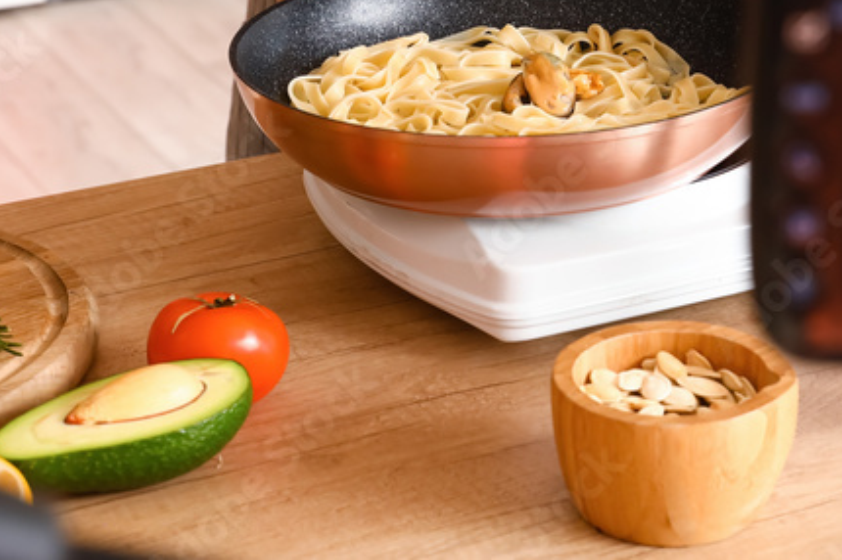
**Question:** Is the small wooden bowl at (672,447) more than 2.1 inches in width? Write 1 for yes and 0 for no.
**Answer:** 1

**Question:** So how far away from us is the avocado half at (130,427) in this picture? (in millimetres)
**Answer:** Approximately 1122 millimetres.

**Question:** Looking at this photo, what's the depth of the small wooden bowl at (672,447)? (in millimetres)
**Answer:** The depth is 1082 millimetres.

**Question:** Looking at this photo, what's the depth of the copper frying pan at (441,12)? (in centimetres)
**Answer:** I'd estimate 148.6 centimetres.

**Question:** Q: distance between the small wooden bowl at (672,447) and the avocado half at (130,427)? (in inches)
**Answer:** I'd say 9.1 inches.

